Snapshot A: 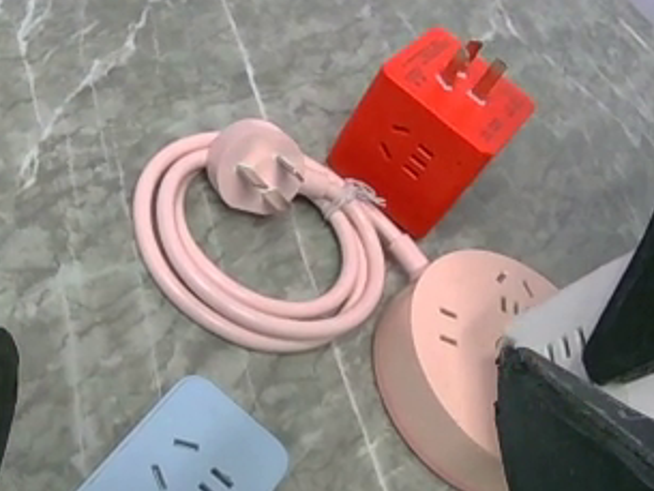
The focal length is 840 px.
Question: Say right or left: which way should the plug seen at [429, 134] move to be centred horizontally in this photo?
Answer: Left.

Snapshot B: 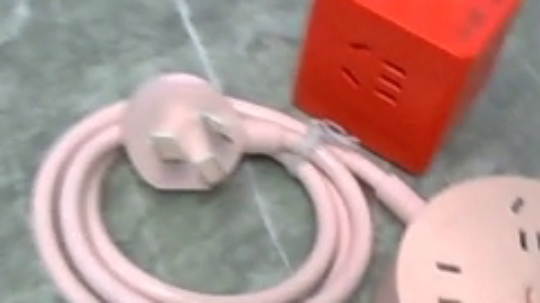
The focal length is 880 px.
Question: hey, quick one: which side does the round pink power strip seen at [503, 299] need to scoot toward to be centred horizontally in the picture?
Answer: Left.

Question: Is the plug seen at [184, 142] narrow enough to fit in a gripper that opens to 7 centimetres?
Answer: Yes.

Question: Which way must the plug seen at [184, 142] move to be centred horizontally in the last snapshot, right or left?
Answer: Right.

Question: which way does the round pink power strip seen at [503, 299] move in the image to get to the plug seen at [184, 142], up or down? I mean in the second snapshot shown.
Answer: Up.

